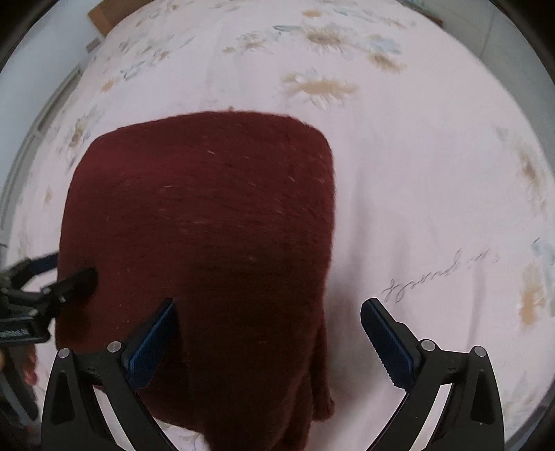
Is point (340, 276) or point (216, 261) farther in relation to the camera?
point (340, 276)

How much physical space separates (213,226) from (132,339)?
6.7cm

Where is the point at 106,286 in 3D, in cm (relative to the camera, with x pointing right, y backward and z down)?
(-11.7, -11.4, 3.4)

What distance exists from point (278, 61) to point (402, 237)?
26.1 cm

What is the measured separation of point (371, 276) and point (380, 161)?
0.313ft

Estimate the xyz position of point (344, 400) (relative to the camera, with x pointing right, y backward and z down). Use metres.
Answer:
(0.052, -0.120, 0.122)

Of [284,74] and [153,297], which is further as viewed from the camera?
[284,74]

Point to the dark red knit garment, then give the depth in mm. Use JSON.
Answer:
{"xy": [201, 243], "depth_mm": 103}

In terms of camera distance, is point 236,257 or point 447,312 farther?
point 447,312

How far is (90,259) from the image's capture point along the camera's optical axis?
11.7 cm

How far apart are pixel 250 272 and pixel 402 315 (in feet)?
0.379

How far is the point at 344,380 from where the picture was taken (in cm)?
12.4

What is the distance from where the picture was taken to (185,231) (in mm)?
105

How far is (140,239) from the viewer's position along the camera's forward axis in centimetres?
11.2

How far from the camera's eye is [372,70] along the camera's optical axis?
0.185 m

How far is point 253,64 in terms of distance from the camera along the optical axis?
8.68 inches

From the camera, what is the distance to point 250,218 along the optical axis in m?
0.101

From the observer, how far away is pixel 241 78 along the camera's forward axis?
0.214 m
